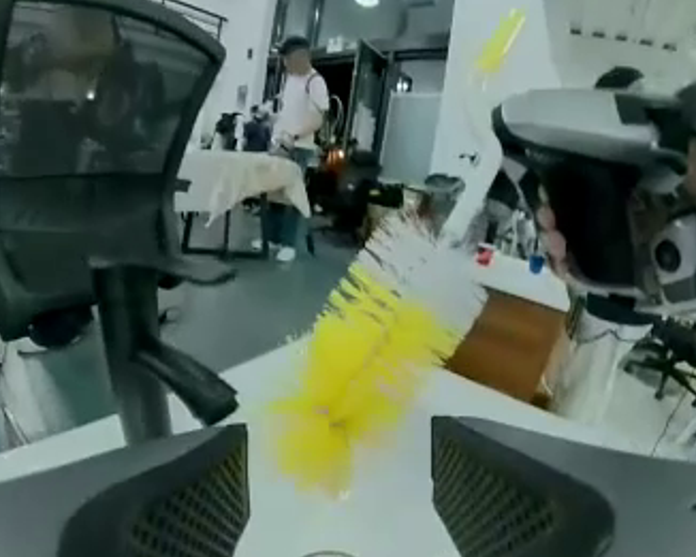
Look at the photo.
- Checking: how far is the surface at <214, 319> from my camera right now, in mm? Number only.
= 1496
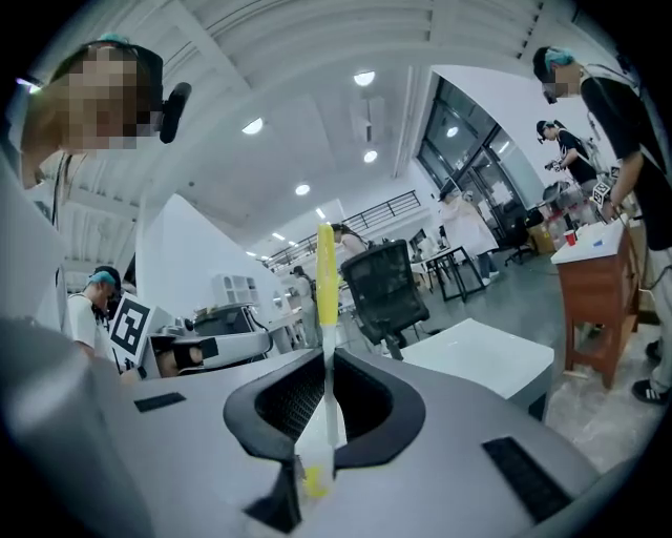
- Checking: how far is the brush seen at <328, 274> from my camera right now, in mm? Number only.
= 114
